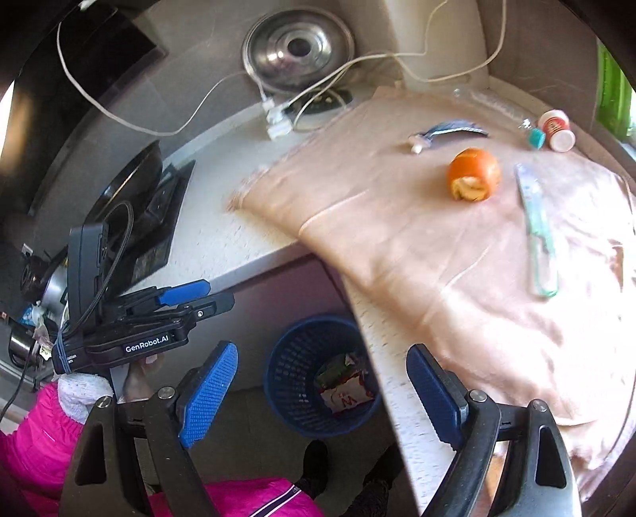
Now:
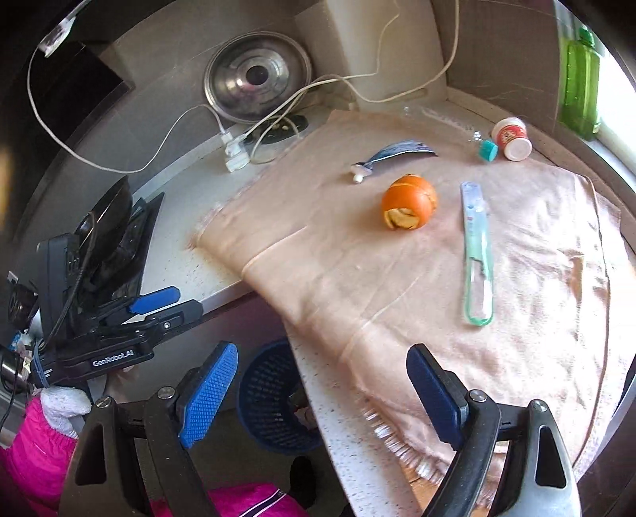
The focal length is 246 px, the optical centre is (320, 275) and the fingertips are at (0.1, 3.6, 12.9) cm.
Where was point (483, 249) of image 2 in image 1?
[544, 226]
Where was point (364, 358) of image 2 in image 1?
[447, 324]
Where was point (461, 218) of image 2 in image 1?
[519, 196]
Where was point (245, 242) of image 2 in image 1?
[299, 202]
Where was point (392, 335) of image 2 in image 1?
[471, 302]
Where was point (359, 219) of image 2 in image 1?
[423, 187]
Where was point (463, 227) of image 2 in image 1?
[523, 205]
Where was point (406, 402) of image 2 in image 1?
[489, 370]
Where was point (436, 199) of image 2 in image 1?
[499, 173]
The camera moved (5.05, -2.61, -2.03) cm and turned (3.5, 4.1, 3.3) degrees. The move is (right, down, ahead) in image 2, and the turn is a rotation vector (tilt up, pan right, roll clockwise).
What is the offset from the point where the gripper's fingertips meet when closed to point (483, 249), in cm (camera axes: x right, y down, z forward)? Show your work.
In image 1: (544, 226)
Lens distortion: too large to triangulate
Estimated depth ≈ 21.9 cm
Right of the camera ≈ 17.4 cm
Down from the camera ≈ -2.9 cm
From the fingertips = (right, down, depth) − fingertips = (17.4, -2.9, 21.9) − (0.1, 3.6, 12.9) = (17.3, -6.5, 9.0) cm
Would the fingertips close on that exact spot? no
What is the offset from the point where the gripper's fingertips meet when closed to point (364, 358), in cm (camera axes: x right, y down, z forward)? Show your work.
In image 1: (447, 324)
Lens distortion: too large to triangulate
Estimated depth ≈ 18.9 cm
Right of the camera ≈ 3.6 cm
Down from the camera ≈ 6.7 cm
From the fingertips = (right, down, depth) − fingertips = (3.6, 6.7, 18.9) − (0.1, 3.6, 12.9) = (3.5, 3.1, 6.0) cm
Would the fingertips close on that exact spot? no
